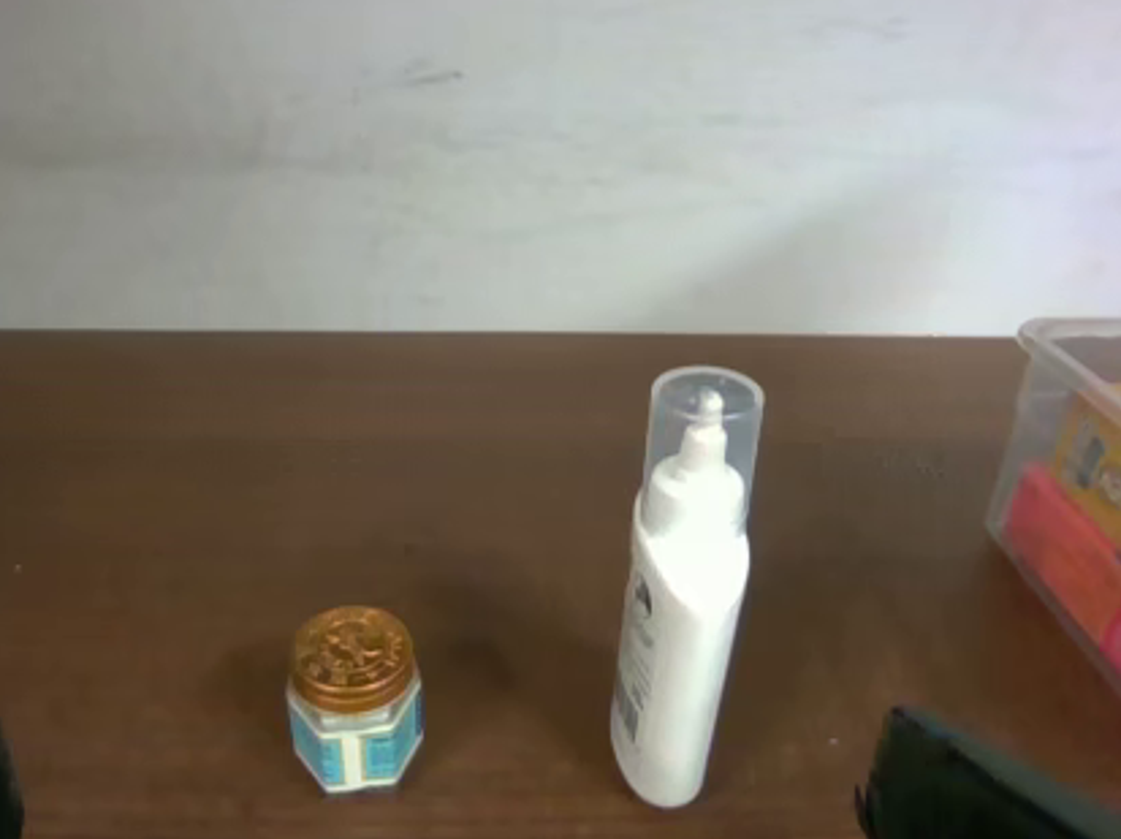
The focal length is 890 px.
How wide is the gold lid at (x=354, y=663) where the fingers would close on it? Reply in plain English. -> Close to 38 mm.
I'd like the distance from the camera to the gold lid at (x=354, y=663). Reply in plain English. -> 274 mm.
